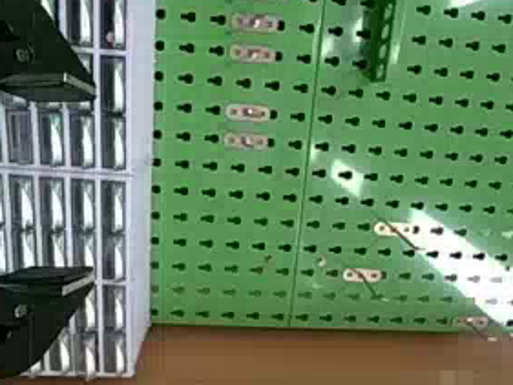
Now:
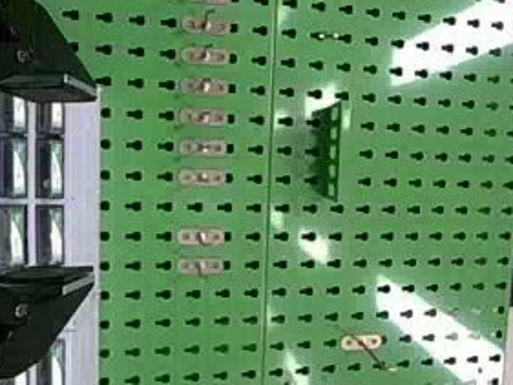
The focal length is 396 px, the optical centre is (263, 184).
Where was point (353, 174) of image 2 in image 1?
[403, 60]
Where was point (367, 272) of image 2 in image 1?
[407, 162]
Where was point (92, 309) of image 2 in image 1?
[145, 171]
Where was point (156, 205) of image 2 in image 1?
[206, 78]
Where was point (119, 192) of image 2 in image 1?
[172, 63]
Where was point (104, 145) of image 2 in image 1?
[160, 14]
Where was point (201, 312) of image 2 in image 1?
[244, 186]
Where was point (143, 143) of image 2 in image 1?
[196, 15]
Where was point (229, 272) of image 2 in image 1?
[272, 150]
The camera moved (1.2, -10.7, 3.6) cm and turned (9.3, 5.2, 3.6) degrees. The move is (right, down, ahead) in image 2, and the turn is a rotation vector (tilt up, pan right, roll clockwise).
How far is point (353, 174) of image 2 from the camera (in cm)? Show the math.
Match in image 1: (403, 60)
Lens distortion: small
With the camera's turn undone = (403, 60) rotated by (-9.3, -5.2, -3.6) degrees = (354, 123)
Shift in y = 123 − 174 = -51 px
Pixels from centre = 123 − 184 = -61 px
Depth = (focal length × move down − pixels from centre × move ahead) / shift = (396 × (-10.7) − (-61) × 3.6) / (-51) = (-4237.2 − (-219.6)) / (-51) = -4017.6 / (-51) = 78.8 cm
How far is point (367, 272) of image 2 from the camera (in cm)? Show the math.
Match in image 1: (407, 162)
Lens distortion: small
With the camera's turn undone = (407, 162) rotated by (-9.3, -5.2, -3.6) degrees = (368, 218)
Shift in y = 218 − 272 = -54 px
Pixels from centre = 218 − 184 = 34 px
Depth = (focal length × move down − pixels from centre × move ahead) / shift = (396 × (-10.7) − 34 × 3.6) / (-54) = (-4237.2 − 122.4) / (-54) = -4359.6 / (-54) = 80.7 cm
